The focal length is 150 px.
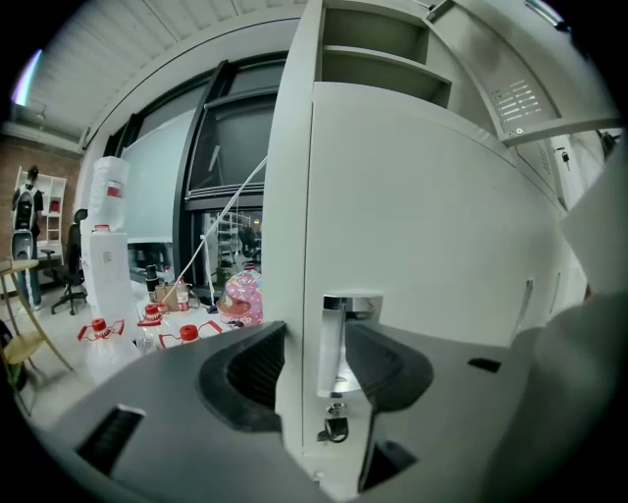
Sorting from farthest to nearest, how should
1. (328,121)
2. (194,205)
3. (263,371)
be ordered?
(194,205), (328,121), (263,371)

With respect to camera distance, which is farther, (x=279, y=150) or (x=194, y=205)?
(x=194, y=205)

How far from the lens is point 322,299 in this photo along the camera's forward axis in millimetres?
98

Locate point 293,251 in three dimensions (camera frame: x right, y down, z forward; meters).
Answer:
(-0.014, 0.000, 0.094)

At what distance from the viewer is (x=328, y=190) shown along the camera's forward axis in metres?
0.091

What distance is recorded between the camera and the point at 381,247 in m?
0.095

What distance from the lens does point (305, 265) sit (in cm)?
10.4

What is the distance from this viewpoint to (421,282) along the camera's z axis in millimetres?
96

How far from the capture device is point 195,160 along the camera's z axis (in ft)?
2.602

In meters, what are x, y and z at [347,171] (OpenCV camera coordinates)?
(0.022, -0.055, 0.095)

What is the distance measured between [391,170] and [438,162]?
0.043m

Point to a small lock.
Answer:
(334, 428)

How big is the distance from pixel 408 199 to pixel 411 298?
0.072m

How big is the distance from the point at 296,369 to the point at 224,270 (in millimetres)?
1223

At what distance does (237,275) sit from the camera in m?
0.665

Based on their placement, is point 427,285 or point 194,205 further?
point 194,205

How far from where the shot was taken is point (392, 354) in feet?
0.160

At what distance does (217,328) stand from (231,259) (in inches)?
28.81
